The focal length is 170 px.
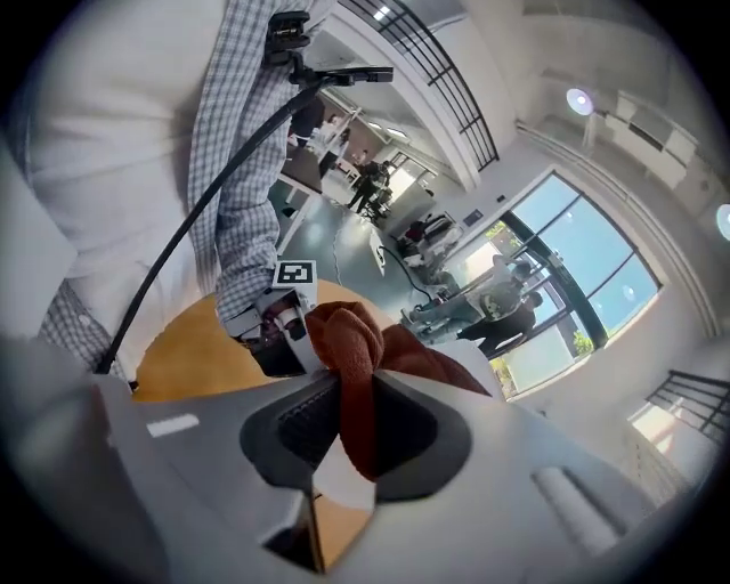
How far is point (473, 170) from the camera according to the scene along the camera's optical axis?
299.0 cm

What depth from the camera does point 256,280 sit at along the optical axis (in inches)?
8.78

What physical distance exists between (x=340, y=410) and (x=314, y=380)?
26 millimetres

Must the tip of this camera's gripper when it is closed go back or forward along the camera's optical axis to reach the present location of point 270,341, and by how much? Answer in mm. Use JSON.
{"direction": "forward", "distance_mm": 122}

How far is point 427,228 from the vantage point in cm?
371.9

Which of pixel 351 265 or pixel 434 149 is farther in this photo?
pixel 434 149

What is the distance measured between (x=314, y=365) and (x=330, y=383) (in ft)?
0.376

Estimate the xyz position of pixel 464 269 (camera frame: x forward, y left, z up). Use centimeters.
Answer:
(353.9, -229.2, 40.0)

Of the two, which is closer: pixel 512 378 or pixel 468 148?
pixel 512 378

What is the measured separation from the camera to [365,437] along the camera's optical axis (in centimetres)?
8.4

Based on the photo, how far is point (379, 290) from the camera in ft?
7.835

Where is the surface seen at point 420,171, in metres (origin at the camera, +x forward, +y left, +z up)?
(4.435, -1.709, 3.469)

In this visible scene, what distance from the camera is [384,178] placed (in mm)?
4142

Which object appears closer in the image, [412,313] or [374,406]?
[374,406]

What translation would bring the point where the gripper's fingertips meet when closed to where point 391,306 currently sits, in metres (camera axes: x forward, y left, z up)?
(2.241, -0.403, -0.207)

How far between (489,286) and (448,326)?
27.30 inches

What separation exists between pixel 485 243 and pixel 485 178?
5.302 ft

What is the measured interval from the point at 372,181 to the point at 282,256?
12.125ft

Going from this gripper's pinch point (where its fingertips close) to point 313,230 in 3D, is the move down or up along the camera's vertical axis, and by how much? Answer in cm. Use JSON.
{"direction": "up", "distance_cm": 79.6}

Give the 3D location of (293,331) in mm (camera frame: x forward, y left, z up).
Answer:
(203, 87, -55)

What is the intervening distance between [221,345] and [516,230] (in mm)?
4444

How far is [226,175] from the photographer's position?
0.141 meters

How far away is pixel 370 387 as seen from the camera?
3.64 inches

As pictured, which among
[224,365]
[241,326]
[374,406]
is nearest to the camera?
[374,406]

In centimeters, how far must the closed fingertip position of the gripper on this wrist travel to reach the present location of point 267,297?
16.8

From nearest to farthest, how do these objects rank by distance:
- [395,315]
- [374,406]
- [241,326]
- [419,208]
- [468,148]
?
1. [374,406]
2. [241,326]
3. [395,315]
4. [468,148]
5. [419,208]

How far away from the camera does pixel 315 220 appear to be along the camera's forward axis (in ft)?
7.625
